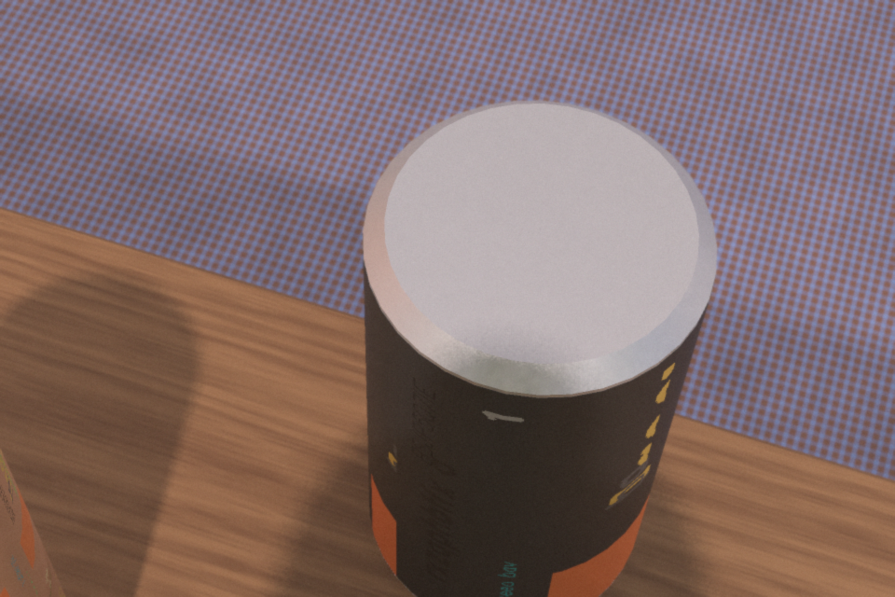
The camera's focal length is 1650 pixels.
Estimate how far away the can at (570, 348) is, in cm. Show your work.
Real span ≈ 6.3 cm
Opposite edges: (365, 348), (694, 348)
Span in the image = 694 - 365 = 329 px
Distance = focal length × real span / span in the image = 1650 × 6.3 / 329 = 31.6 cm
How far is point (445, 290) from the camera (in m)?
0.296
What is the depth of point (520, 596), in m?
0.369
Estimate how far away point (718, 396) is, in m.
1.409
